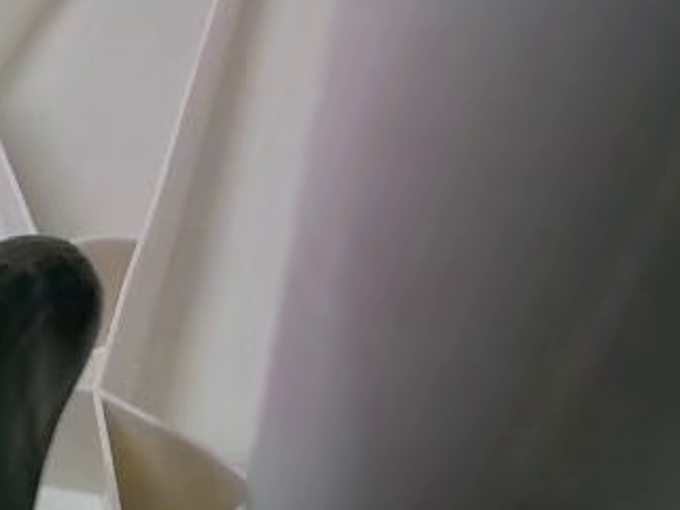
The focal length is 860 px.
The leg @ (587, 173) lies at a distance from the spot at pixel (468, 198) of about 0.9 centimeters.
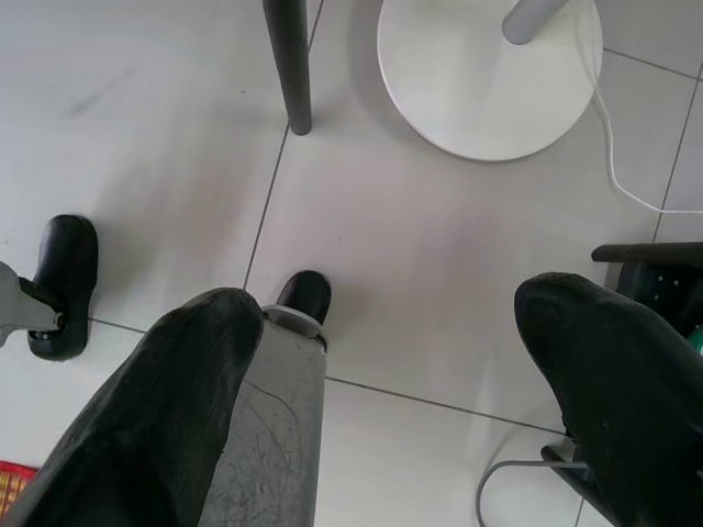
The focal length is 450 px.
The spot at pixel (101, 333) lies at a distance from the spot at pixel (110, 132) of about 27.8 centimeters.
